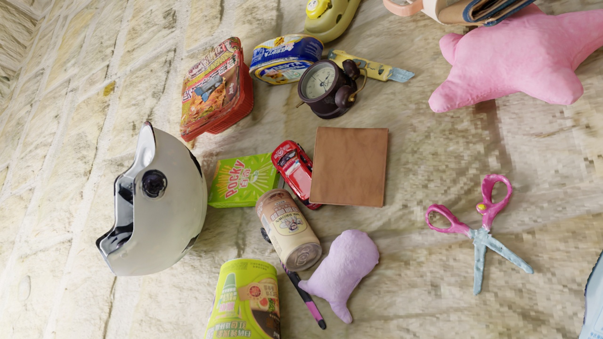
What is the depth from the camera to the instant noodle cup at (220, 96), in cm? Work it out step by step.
Opposite edges: (220, 42), (220, 132)
Real size parallel to the image plane ~ 17.5 cm
Size in pixels = 132 - 42 = 90 px
Focal length ~ 430 px
Depth = focal length * real size / size in pixels = 430 * 17.5 / 90 = 83.6 cm
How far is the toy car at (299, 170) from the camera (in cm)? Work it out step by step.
Opposite edges: (279, 145), (322, 205)
Real size parallel to the image plane ~ 10.9 cm
Size in pixels = sqrt((322 - 279)**2 + (205 - 145)**2) = 74 px
Depth = focal length * real size / size in pixels = 430 * 10.9 / 74 = 63.3 cm
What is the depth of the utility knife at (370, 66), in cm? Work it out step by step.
Opposite edges: (327, 55), (408, 79)
Real size parallel to the image plane ~ 13.2 cm
Size in pixels = sqrt((408 - 327)**2 + (79 - 55)**2) = 84 px
Depth = focal length * real size / size in pixels = 430 * 13.2 / 84 = 67.6 cm
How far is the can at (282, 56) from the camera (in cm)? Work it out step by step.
Opposite edges: (250, 65), (322, 52)
Real size parallel to the image plane ~ 12.9 cm
Size in pixels = sqrt((322 - 250)**2 + (65 - 52)**2) = 73 px
Depth = focal length * real size / size in pixels = 430 * 12.9 / 73 = 76.0 cm
